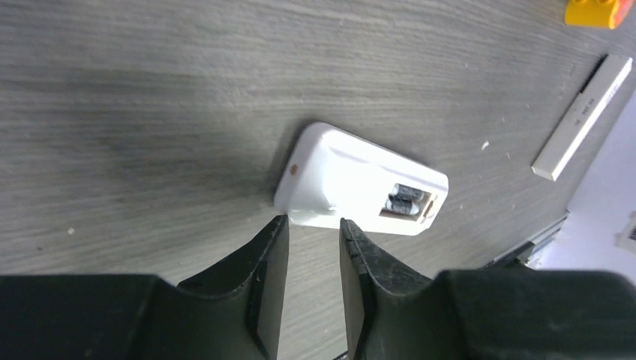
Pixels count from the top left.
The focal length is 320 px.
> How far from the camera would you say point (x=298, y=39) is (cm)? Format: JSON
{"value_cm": 12.8}
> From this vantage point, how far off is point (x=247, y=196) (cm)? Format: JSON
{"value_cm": 14.7}
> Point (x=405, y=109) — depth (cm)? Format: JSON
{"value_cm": 19.0}
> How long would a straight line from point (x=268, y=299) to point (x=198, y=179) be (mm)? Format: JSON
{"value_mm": 62}
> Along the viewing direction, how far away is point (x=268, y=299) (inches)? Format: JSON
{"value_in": 3.5}
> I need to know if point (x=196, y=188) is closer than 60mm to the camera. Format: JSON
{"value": false}
